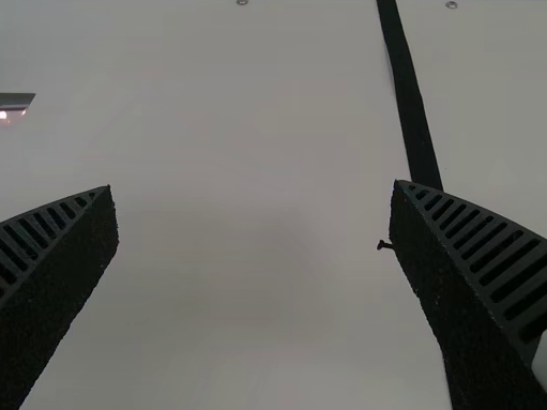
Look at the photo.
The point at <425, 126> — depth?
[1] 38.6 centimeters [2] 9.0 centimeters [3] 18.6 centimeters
1
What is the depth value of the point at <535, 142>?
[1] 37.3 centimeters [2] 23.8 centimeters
1
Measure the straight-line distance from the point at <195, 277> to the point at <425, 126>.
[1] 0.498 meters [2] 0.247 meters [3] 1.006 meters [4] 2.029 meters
2
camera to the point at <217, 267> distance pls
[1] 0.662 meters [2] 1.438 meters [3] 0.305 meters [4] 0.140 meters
3
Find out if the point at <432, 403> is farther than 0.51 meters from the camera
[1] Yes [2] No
2
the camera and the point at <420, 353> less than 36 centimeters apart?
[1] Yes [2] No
1
